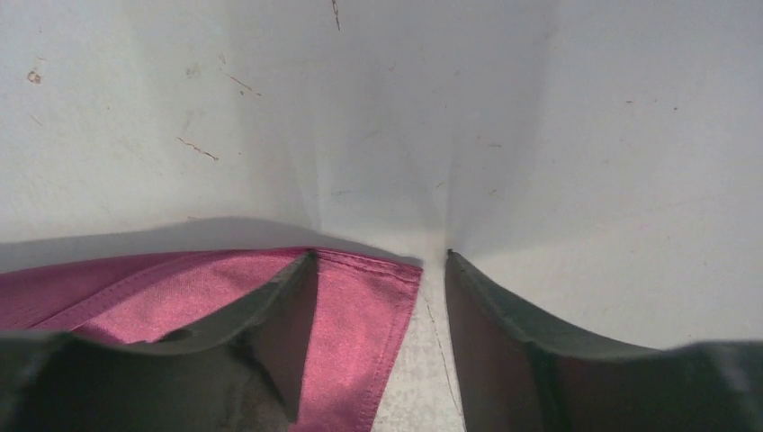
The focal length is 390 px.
Query: Please find the distance between the cloth @ [122, 299] and the gripper's fingertips. Tell me briefly.
Result: Straight-line range from the fingertips to the cloth @ [122, 299]: 103 mm.
